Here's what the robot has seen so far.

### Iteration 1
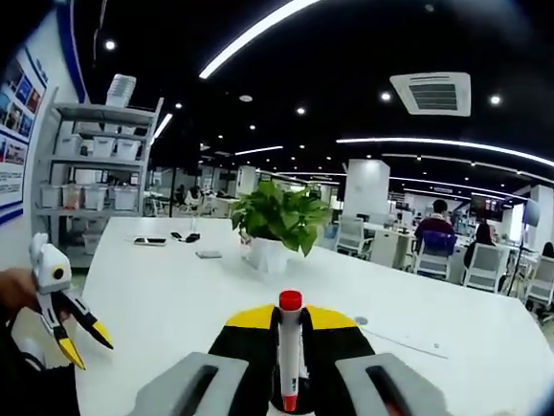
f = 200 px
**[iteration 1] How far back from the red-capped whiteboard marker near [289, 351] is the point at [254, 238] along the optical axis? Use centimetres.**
The point at [254, 238] is farther by 60.7 centimetres.

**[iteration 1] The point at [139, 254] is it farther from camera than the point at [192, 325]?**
Yes.


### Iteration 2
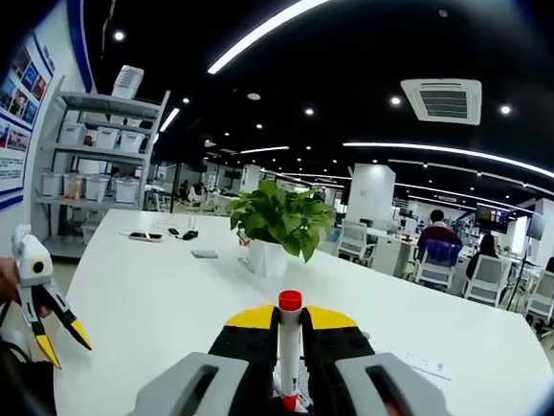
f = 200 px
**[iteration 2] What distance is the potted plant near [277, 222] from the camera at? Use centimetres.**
Roughly 61.1 centimetres from the viewpoint.

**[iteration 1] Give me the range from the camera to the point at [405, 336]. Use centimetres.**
Approximately 33.1 centimetres.

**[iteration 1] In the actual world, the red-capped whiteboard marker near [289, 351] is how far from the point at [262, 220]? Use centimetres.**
53.9 centimetres

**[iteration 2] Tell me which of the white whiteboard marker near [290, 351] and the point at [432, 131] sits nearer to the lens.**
Going with the white whiteboard marker near [290, 351].

